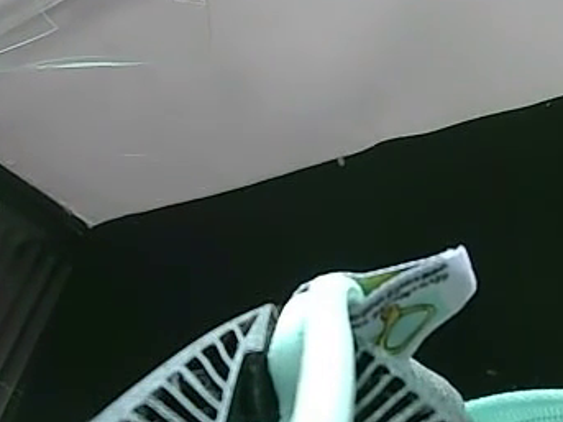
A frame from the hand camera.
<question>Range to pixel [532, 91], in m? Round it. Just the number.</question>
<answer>0.52</answer>
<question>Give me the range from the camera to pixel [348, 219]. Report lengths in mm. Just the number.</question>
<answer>593</answer>
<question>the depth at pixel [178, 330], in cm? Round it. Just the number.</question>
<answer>65</answer>
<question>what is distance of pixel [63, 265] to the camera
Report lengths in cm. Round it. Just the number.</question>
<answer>82</answer>
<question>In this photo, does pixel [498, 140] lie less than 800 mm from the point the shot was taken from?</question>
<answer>yes</answer>
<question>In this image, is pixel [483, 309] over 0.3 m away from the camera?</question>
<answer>yes</answer>
